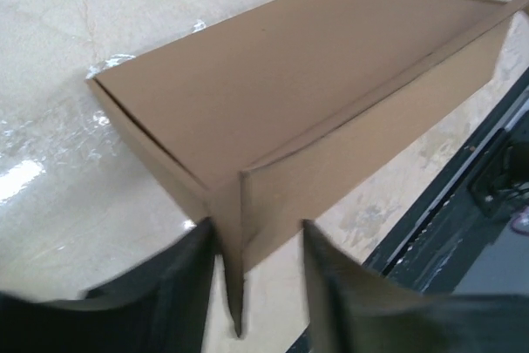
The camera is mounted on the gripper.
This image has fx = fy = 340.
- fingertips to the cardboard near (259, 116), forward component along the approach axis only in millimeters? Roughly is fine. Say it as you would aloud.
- Fifty-eight millimetres.
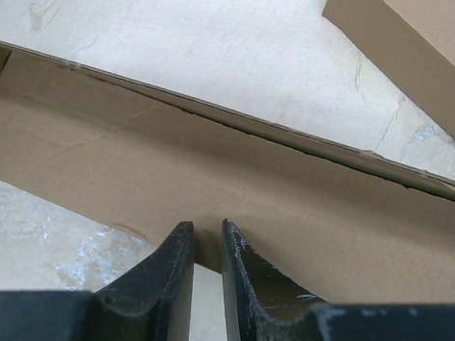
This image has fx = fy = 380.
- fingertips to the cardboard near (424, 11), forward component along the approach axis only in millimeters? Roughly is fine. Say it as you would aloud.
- One hundred ninety-nine millimetres.
